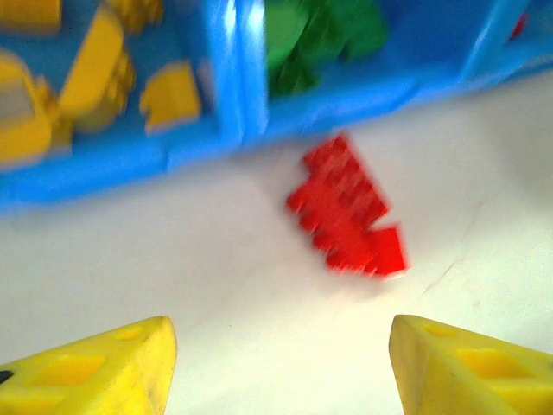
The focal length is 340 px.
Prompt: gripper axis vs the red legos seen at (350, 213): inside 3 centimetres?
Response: No.

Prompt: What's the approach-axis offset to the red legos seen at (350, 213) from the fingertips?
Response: 12.4 centimetres.

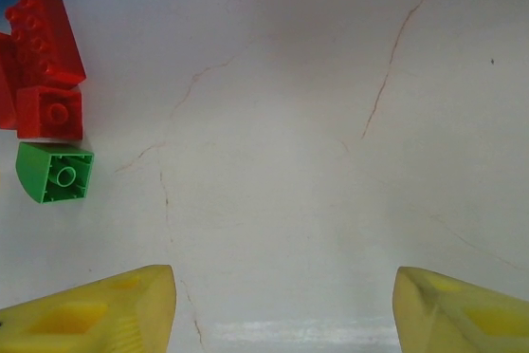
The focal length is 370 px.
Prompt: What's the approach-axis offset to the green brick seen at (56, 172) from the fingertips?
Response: 12.5 centimetres.

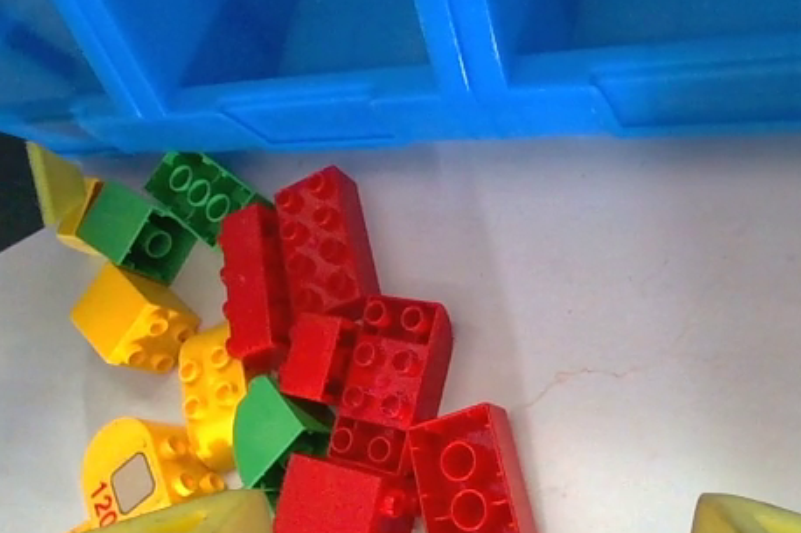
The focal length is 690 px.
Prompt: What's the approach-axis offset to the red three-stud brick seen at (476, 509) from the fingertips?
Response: 9.9 centimetres.

